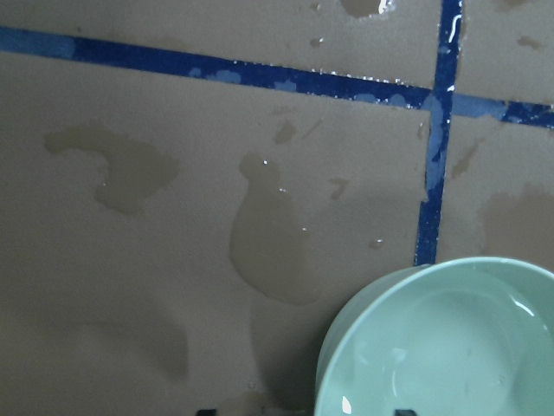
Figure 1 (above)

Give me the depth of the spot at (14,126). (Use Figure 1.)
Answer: 160 millimeters
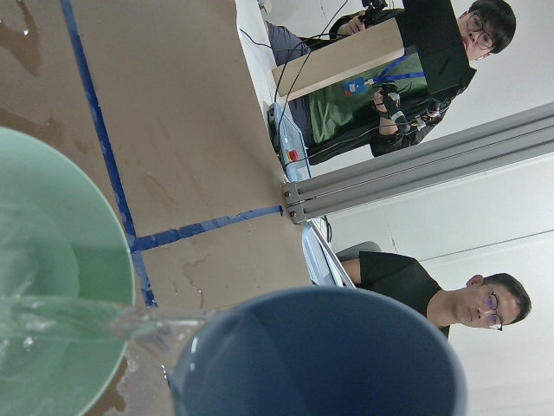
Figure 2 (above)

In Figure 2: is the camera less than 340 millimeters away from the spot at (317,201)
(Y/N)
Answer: N
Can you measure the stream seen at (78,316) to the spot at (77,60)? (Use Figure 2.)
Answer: 182 millimeters
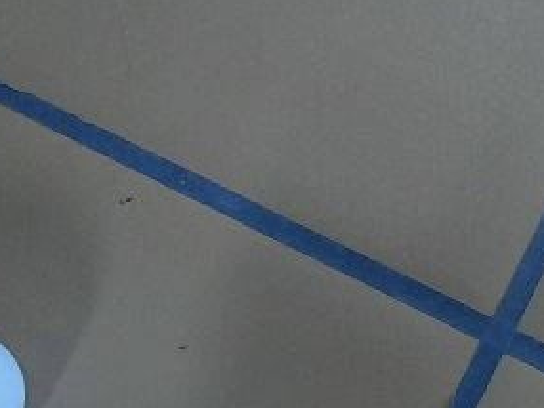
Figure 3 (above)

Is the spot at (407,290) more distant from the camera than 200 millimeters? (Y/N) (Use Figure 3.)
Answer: Y
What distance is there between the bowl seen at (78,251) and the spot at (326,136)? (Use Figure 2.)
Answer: 1476 millimeters
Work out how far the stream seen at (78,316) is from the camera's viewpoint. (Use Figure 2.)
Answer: 197 millimeters
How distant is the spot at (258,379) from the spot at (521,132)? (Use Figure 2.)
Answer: 518 millimeters
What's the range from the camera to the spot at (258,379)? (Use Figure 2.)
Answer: 181 millimeters
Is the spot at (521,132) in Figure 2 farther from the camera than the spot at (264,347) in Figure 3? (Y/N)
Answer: Y
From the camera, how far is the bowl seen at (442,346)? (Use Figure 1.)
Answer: 180 millimeters
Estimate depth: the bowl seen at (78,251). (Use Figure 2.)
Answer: 205 millimeters
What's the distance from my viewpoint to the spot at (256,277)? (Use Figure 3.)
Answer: 352 millimeters
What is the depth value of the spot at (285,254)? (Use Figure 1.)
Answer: 176 millimeters
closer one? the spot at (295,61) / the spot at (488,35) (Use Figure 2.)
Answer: the spot at (295,61)
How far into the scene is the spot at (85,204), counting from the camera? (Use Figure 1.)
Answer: 165 millimeters
